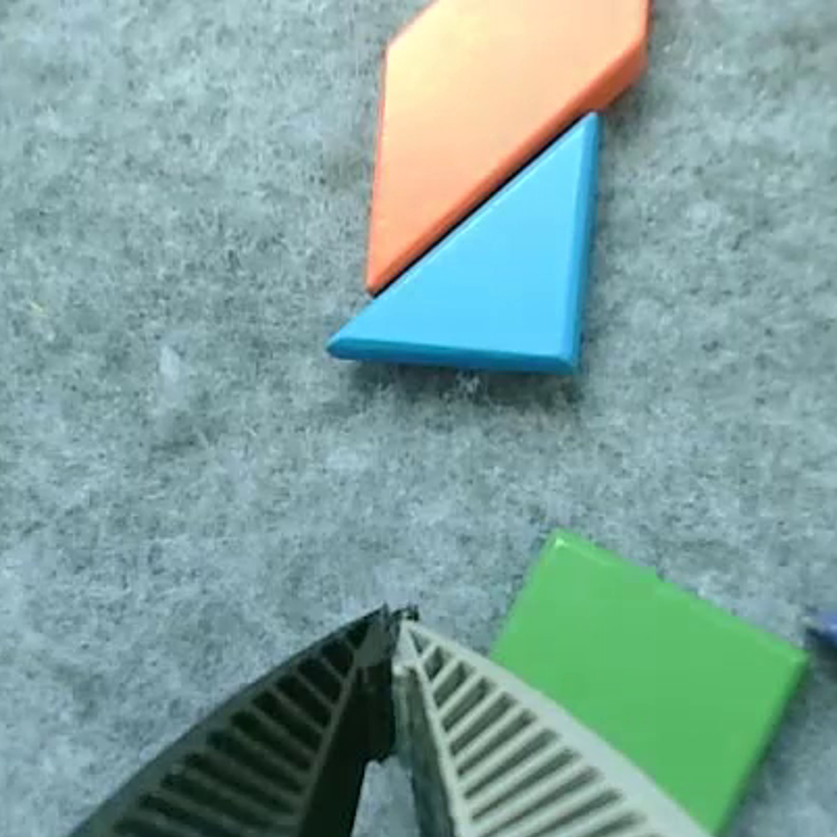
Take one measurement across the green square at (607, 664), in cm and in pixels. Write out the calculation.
True size ≈ 3.5 cm
Endpoints: (508, 613), (767, 747)
Size in pixels = √((767 - 508)² + (747 - 613)²) = 292 px
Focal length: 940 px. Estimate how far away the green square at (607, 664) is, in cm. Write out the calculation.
Depth = focal length × true size / size in pixels = 940 × 3.5 / 292 = 11.3 cm
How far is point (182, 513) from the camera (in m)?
0.140
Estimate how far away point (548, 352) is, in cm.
12.3
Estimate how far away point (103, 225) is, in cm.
14.4
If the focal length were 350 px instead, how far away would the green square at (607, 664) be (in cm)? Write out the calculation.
Depth = focal length × true size / size in pixels = 350 × 3.5 / 292 = 4.2 cm
